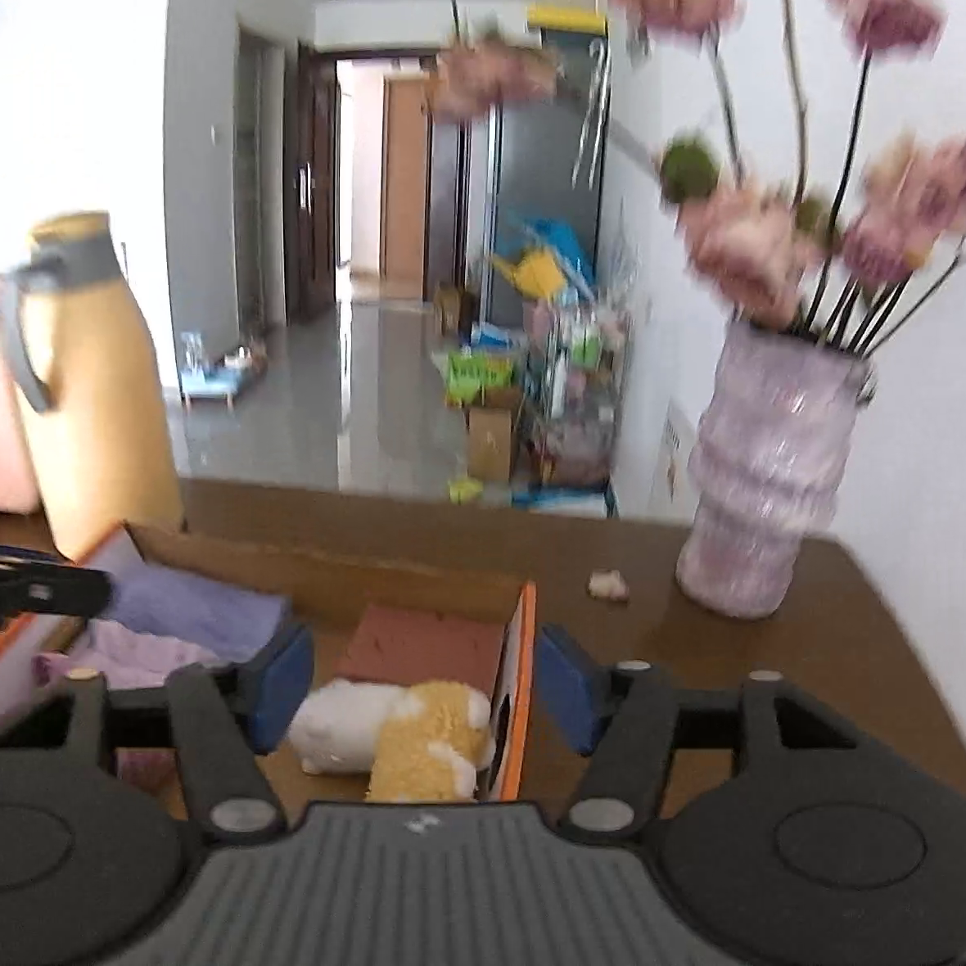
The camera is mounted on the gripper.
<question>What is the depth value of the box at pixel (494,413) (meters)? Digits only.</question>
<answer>2.137</answer>
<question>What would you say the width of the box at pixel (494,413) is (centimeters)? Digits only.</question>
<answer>18.2</answer>
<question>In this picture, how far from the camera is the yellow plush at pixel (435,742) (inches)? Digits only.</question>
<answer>11.6</answer>
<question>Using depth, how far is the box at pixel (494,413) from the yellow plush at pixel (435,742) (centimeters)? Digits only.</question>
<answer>190.1</answer>
